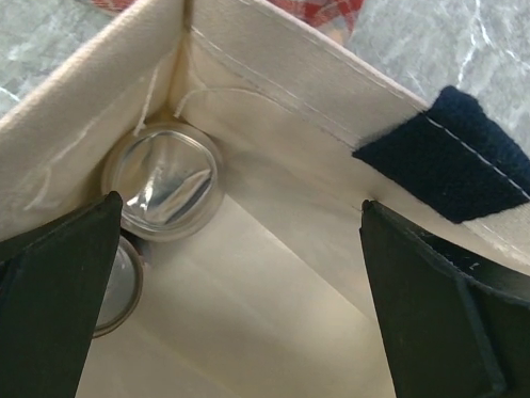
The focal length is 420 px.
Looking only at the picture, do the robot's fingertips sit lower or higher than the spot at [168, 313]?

Higher.

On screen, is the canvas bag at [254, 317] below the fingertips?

Yes.

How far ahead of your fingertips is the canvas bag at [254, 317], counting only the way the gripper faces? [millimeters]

About 32 millimeters.

